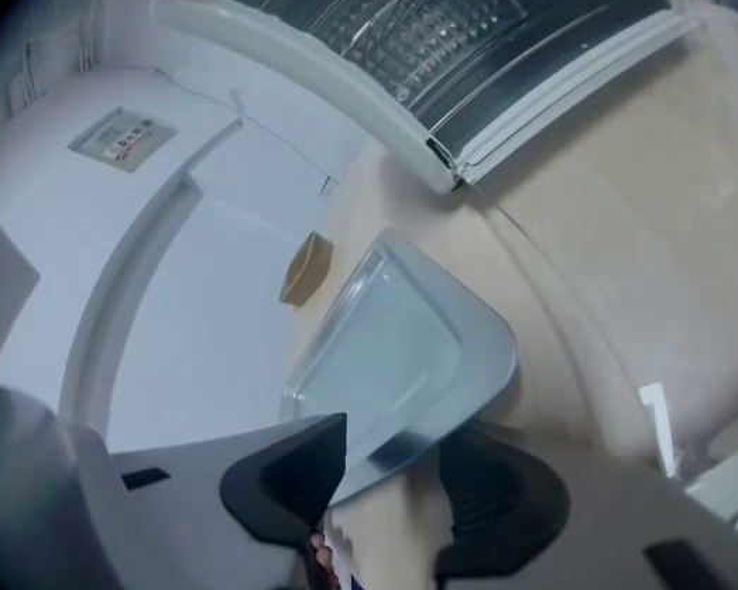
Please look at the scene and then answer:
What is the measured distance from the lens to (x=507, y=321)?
0.344 ft

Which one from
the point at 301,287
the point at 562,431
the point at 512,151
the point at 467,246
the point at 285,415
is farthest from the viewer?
the point at 301,287

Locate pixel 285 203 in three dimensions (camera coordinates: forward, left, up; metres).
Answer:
(1.306, 0.537, 0.587)

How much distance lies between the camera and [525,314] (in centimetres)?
9.8

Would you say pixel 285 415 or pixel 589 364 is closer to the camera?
pixel 589 364

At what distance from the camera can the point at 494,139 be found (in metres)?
0.122

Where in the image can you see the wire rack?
[409,23]

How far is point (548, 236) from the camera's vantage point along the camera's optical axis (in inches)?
3.94

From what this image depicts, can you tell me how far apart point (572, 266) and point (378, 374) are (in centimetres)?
13.9

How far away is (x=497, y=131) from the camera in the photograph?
12.1 cm

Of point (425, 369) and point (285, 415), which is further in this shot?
point (285, 415)

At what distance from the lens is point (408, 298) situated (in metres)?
0.149

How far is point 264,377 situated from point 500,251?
110.6 cm

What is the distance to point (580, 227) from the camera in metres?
0.085

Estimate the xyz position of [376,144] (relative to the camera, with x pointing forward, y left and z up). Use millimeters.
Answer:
(499, -11, 390)

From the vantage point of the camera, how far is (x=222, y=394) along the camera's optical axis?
807 mm

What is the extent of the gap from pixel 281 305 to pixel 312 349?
93.5 centimetres

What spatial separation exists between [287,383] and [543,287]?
1.189ft
